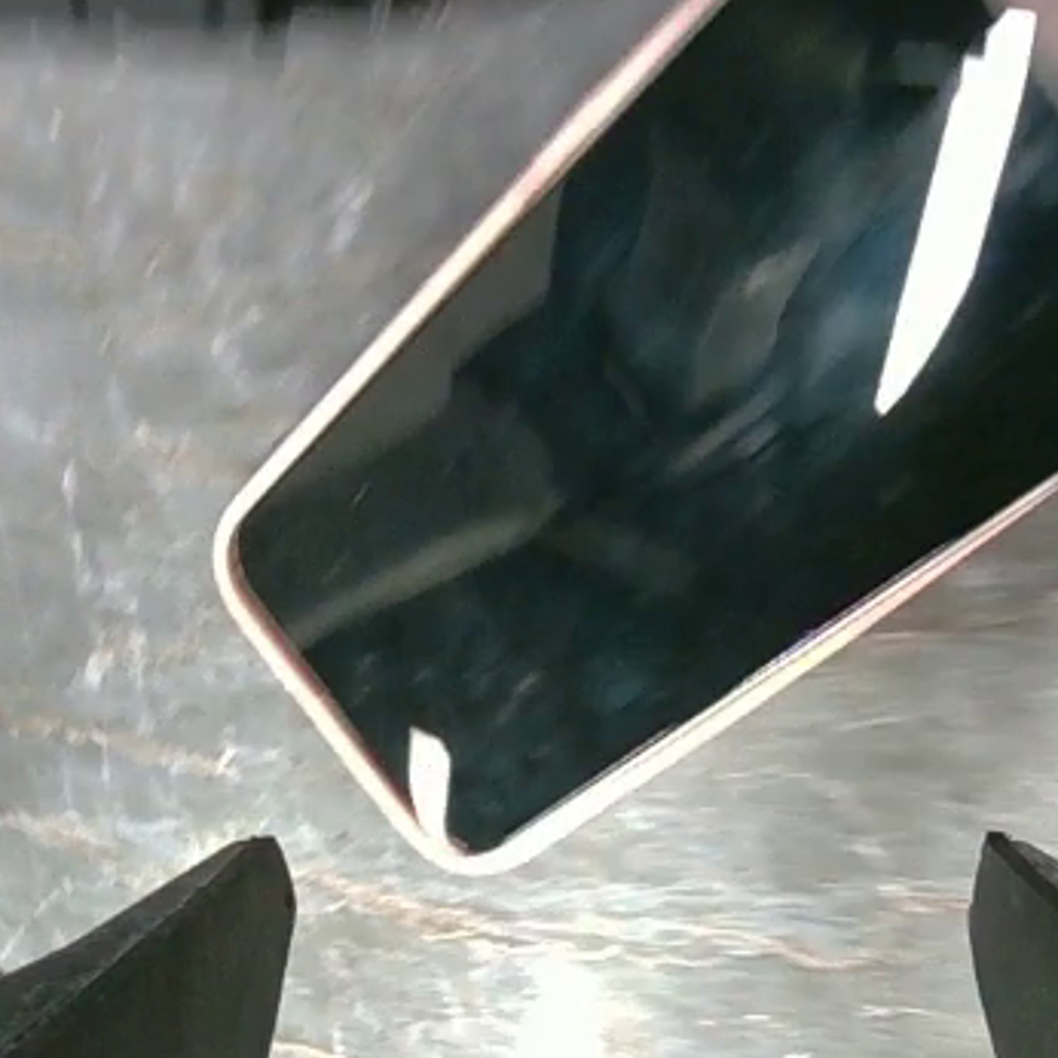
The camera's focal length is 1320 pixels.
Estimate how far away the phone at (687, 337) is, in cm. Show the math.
Physical span ~ 8.0 cm
Opposite edges: (549, 151), (889, 610)
Apparent span = sqrt((889 - 549)**2 + (610 - 151)**2) = 571 px
Distance from the camera = focal length * physical span / apparent span = 1320 * 8.0 / 571 = 18.5 cm
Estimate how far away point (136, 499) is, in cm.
23.7
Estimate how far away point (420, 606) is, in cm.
21.4
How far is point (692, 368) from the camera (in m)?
0.184
